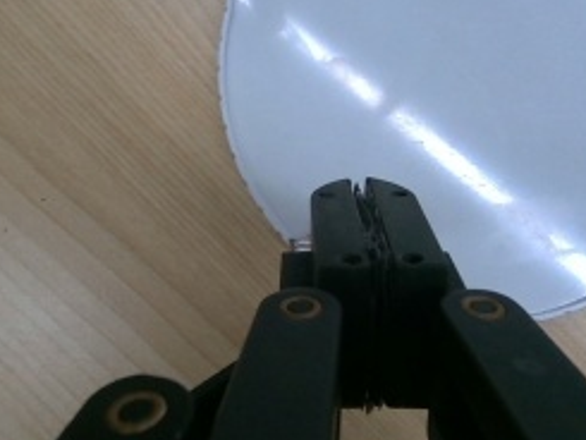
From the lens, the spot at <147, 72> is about 0.191 metres away.
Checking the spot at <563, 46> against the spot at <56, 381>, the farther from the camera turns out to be the spot at <56, 381>.
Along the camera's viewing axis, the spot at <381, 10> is 0.172 metres out.
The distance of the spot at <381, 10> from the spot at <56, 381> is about 0.177 metres.
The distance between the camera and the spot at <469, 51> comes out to 0.169 metres.
